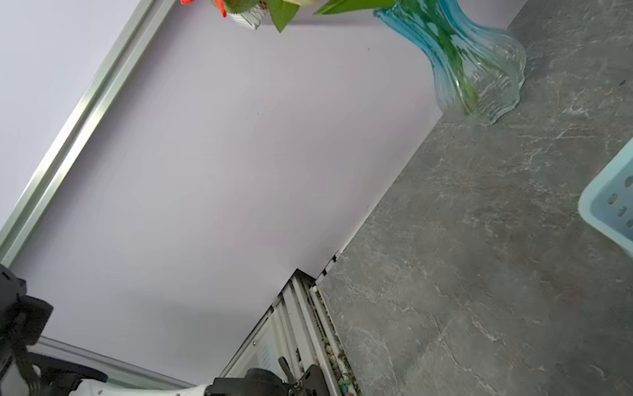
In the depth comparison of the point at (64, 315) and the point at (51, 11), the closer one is the point at (51, 11).
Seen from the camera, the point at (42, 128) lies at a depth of 54.5 centimetres.
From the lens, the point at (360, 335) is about 48.5 centimetres away.
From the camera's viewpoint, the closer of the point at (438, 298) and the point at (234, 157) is the point at (438, 298).
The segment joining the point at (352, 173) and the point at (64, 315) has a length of 49.6 centimetres.
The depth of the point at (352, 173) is 65.0 centimetres.
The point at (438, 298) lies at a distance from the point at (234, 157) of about 36.1 centimetres.
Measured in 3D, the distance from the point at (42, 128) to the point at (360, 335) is 47.6 centimetres.
